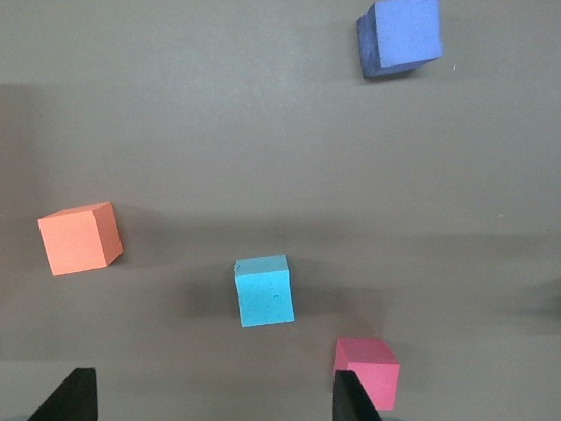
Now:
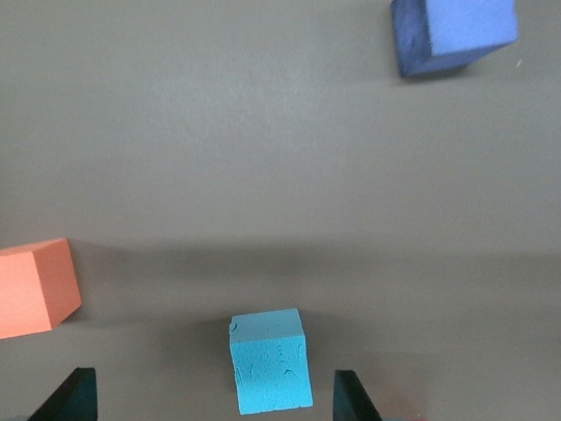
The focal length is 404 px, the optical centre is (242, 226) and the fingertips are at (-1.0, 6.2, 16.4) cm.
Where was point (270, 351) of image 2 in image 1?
[263, 282]
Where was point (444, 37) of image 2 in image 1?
[389, 55]
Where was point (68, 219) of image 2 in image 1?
[111, 187]
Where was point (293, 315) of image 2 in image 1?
[281, 258]
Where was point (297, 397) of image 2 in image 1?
[283, 315]
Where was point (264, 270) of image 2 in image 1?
[260, 226]
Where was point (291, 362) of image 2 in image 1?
[278, 289]
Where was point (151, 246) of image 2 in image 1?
[174, 207]
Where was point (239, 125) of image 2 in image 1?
[241, 115]
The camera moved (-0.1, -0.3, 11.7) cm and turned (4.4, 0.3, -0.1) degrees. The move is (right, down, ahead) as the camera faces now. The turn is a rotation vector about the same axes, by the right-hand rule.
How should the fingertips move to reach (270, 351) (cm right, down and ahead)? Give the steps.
Same point in image 1: (263, 282)
Lens distortion: small
With the camera's turn undone = (263, 282) rotated by (-4.4, -0.3, 0.1) degrees = (261, 314)
Parallax in y = 314 − 351 = -37 px
Pixels from centre = 314 − 226 = 88 px
Depth = (focal length × move down − pixels from centre × move ahead) ÷ parallax = (404 × (-0.3) − 88 × 11.7) ÷ (-37) = (-121.2 − 1029.6) ÷ (-37) = -1150.8 ÷ (-37) = 31.1 cm
Right of the camera = (x − centre x) × depth ÷ focal length = (270 − 242) × 31.1 ÷ 404 = 2.2 cm
Down from the camera = (y − centre y) × depth ÷ focal length = (351 − 226) × 31.1 ÷ 404 = 9.6 cm
Offset = (right, down, depth) − fingertips = (2.2, 9.6, 31.1) − (-1.0, 6.2, 16.4) = (3.2, 3.4, 14.7) cm
Would closing now pinch that exact spot? no
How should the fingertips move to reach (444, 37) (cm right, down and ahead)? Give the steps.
Same point in image 1: (389, 55)
Lens distortion: small
With the camera's turn undone = (389, 55) rotated by (-4.4, -0.3, 0.1) degrees = (383, 91)
Parallax in x = 383 − 444 = -61 px
Pixels from centre = 383 − 242 = 141 px
Depth = (focal length × move right − pixels from centre × move ahead) ÷ parallax = (404 × (-0.1) − 141 × 11.7) ÷ (-61) = (-40.4 − 1649.7) ÷ (-61) = -1690.1 ÷ (-61) = 27.7 cm
Right of the camera ≈ 14.0 cm
Down from the camera ≈ -13.1 cm
Offset = (right, down, depth) − fingertips = (14.0, -13.1, 27.7) − (-1.0, 6.2, 16.4) = (15.0, -19.3, 11.3) cm
Would closing now pinch that exact spot? no
